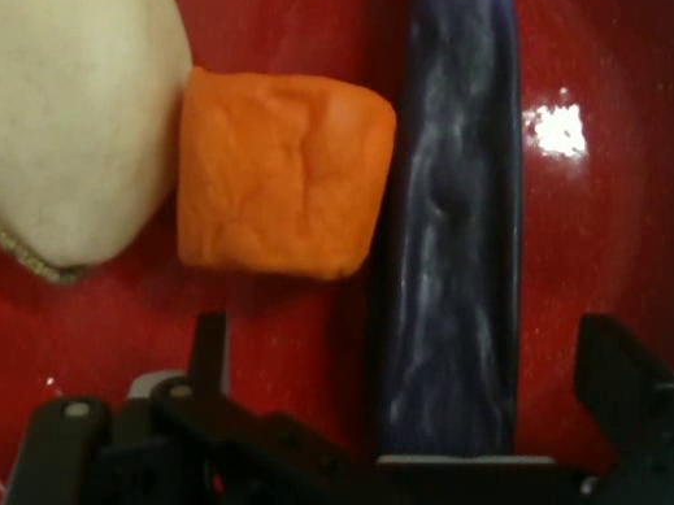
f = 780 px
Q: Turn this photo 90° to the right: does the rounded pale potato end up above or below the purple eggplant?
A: Above.
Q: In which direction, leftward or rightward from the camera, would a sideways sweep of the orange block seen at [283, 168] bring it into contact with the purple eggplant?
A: Rightward.
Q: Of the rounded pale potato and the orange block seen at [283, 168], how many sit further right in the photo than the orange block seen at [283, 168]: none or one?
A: None.
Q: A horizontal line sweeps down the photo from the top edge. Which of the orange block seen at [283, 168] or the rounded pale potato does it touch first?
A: The rounded pale potato.
